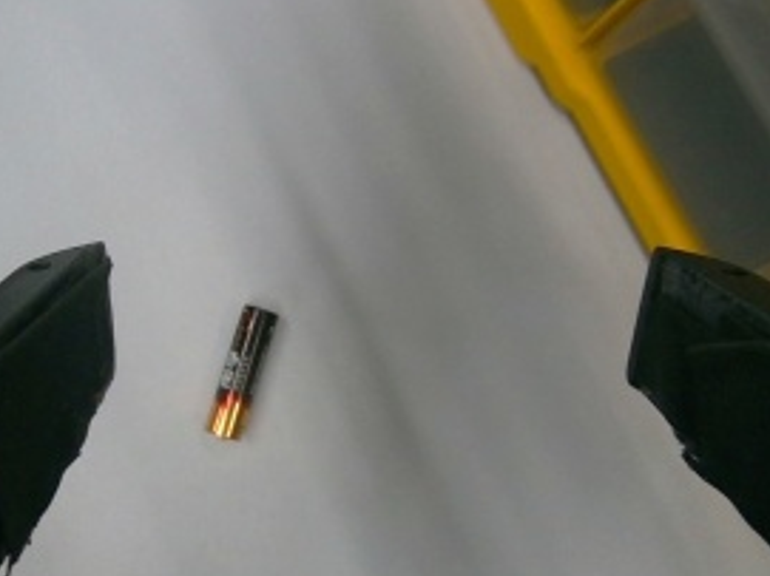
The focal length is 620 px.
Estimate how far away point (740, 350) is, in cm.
7.4
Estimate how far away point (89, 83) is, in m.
0.256
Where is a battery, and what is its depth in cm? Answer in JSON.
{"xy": [257, 322], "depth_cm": 23.9}
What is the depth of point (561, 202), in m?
0.266
